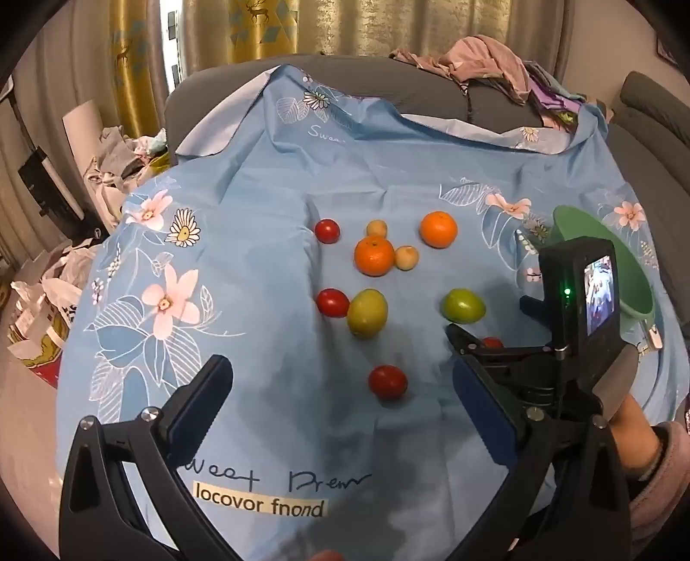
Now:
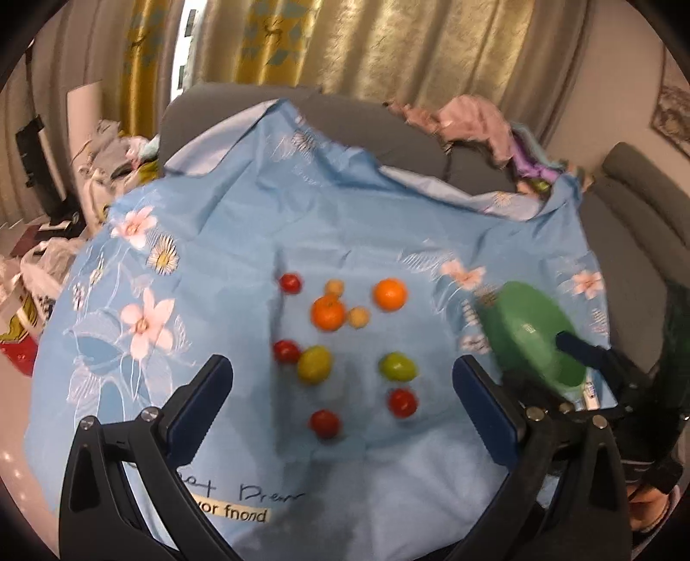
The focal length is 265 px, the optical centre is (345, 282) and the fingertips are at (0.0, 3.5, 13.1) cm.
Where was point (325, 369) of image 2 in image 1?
[379, 317]
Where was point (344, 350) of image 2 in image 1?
[398, 293]
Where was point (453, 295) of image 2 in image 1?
[504, 227]
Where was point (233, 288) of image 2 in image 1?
[263, 247]
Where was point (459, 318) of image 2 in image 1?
[515, 250]
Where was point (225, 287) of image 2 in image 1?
[254, 247]
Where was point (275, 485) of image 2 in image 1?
[332, 467]
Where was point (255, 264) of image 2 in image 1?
[284, 217]
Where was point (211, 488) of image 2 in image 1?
[253, 480]
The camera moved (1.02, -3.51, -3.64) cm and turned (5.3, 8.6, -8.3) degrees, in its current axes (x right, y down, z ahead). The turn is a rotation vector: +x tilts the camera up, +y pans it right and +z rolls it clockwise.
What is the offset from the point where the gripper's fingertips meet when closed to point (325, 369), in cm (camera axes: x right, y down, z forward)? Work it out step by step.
Match in image 1: (379, 317)
Lens distortion: too large to triangulate
Depth by eye ≈ 23.8 cm
Right of the camera ≈ -1.9 cm
Down from the camera ≈ 8.2 cm
Offset = (right, down, depth) − fingertips = (-1.9, 8.2, 23.8) − (0.0, 3.5, 13.1) = (-1.9, 4.7, 10.7) cm
Is that point where the fingertips would close? no
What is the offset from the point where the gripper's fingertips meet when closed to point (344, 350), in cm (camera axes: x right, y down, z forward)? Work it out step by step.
Match in image 1: (398, 293)
Lens distortion: small
With the camera's turn undone = (398, 293) rotated by (-5.3, -8.6, 8.3) degrees = (354, 322)
Shift in y = 322 − 350 = -28 px
Pixels from centre = 322 − 282 = 40 px
Depth = (focal length × move down − pixels from centre × move ahead) / shift = (265 × (-3.51) − 40 × (-3.64)) / (-28) = (-930.15 − (-145.6)) / (-28) = -784.55 / (-28) = 28.0 cm
Right of the camera ≈ -0.1 cm
Down from the camera ≈ 7.4 cm
Offset = (right, down, depth) − fingertips = (-0.1, 7.4, 28.0) − (0.0, 3.5, 13.1) = (-0.1, 3.9, 14.9) cm
Is that point where the fingertips would close? no
